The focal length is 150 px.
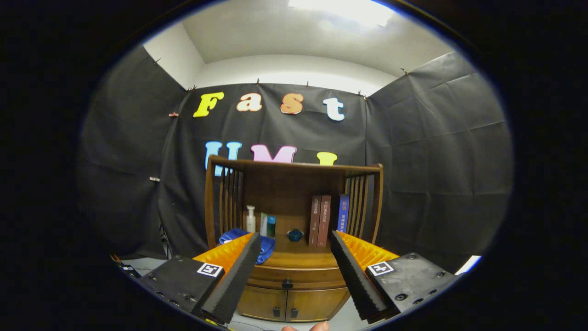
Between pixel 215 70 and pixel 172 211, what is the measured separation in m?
2.023

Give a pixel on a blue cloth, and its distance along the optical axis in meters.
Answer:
(266, 248), 0.446 meters

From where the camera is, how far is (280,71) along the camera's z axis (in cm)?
139.4

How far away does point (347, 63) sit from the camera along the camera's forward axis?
5.237 ft

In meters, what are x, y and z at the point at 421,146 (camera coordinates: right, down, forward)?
(0.798, -0.187, 0.716)

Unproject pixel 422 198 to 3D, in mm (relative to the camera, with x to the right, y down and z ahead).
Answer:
(742, 184, 646)

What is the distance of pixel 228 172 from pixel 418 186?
103.8 cm

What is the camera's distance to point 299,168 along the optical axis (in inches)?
19.17

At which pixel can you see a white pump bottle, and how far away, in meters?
[250, 219], 0.622 meters

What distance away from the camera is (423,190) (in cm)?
65.7

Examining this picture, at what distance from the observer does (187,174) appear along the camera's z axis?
3.365 feet

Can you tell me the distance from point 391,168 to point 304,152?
685mm

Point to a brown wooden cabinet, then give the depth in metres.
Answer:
(294, 207), 0.750 metres

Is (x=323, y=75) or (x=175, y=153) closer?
(x=175, y=153)

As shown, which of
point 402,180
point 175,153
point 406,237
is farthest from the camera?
point 175,153

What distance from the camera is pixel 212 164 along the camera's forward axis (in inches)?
17.19

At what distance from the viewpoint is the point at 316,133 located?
119.1cm

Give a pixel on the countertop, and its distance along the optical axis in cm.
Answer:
(298, 255), 49.5 cm

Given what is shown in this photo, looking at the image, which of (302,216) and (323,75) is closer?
(302,216)

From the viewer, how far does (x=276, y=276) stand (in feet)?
1.212

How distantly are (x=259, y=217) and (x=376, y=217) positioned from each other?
56.5 centimetres

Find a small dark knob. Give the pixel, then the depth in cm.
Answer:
(287, 284), 35.2 cm

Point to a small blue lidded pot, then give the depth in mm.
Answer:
[295, 235], 620 mm
